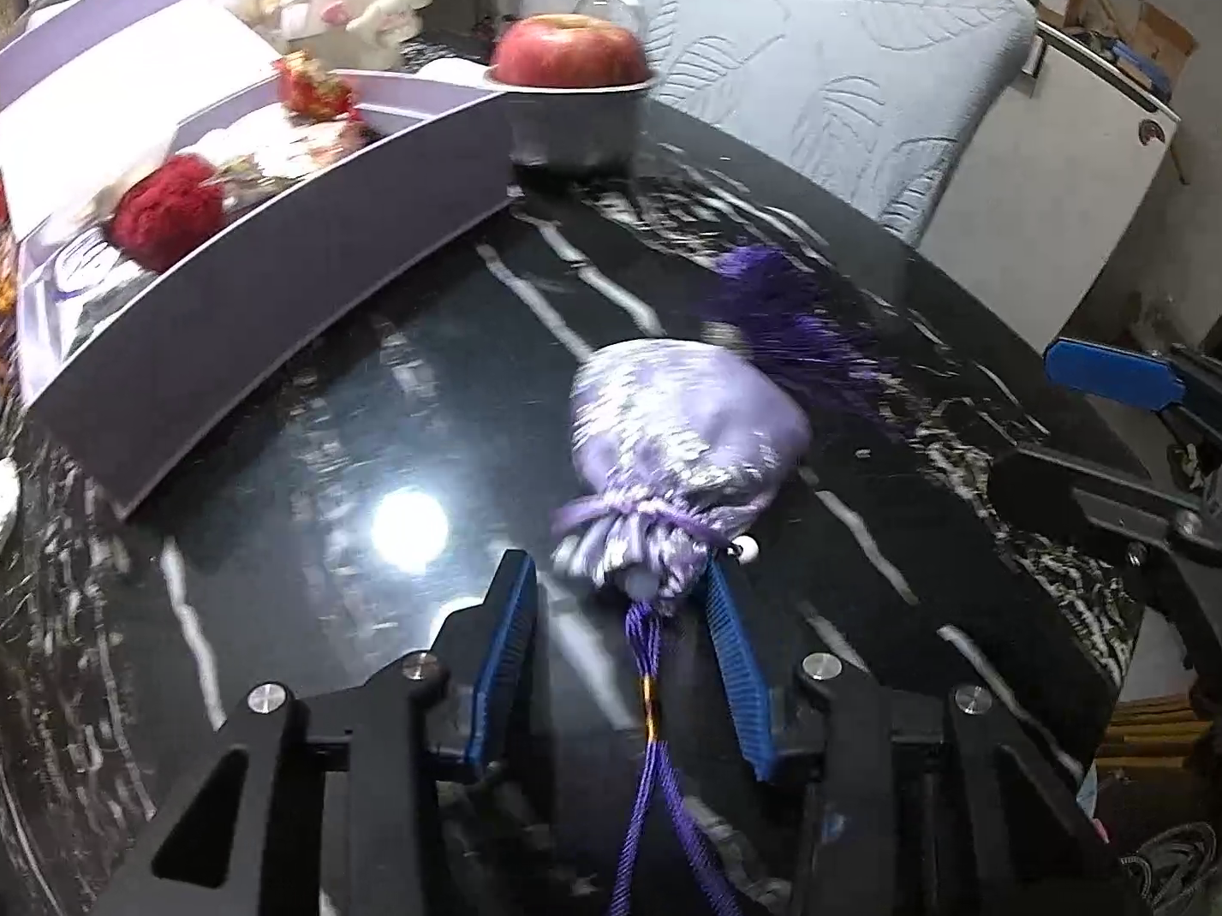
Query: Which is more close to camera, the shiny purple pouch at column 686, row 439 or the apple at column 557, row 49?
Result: the shiny purple pouch
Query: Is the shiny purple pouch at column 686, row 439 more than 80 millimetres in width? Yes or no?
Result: no
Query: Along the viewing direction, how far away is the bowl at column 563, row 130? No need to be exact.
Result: approx. 220 millimetres
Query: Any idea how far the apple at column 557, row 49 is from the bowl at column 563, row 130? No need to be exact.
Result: approx. 41 millimetres
